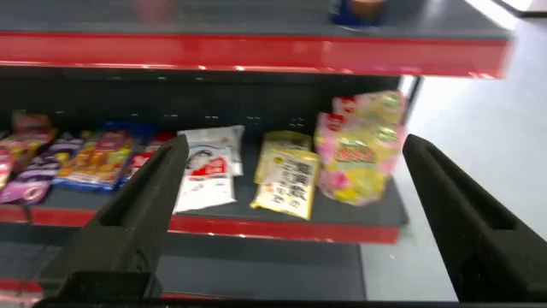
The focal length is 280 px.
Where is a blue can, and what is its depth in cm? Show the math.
Position in the image: (354, 13)
Edge pixels: (331, 13), (384, 13)
Size in pixels = 384 - 331 = 53 px
True size: about 6.0 cm
Depth = focal length * true size / size in pixels = 280 * 6.0 / 53 = 31.7 cm
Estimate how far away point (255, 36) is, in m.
0.33
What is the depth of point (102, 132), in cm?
81.0
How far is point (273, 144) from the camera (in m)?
0.78
